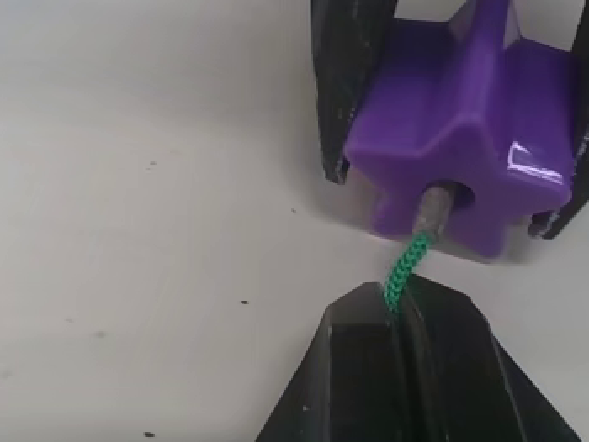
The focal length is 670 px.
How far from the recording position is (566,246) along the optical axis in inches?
4.45

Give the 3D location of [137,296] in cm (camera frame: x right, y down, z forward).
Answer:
(-2.5, 1.2, 10.5)

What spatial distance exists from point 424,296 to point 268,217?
0.118 ft

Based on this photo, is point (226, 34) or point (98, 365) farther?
point (226, 34)

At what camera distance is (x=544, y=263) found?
4.38 inches

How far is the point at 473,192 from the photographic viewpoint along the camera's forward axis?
99 mm

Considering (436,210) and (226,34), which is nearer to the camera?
(436,210)

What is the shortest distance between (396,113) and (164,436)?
0.057 meters

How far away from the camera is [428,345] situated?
0.248 ft

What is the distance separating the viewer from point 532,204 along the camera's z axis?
0.308 feet

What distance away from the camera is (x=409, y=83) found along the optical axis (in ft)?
0.332

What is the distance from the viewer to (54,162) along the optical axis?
119 mm

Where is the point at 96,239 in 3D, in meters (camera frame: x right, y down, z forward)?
(-0.032, 0.003, 0.110)

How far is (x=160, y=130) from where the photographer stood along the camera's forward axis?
0.403 ft

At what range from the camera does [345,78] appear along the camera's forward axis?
9.9 cm

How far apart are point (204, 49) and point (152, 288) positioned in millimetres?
53

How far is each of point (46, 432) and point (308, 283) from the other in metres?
0.044

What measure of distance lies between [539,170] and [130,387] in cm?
6.6

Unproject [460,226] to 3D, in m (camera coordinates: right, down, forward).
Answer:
(0.027, 0.001, 0.105)

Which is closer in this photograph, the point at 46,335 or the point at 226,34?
the point at 46,335

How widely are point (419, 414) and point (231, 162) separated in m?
0.065
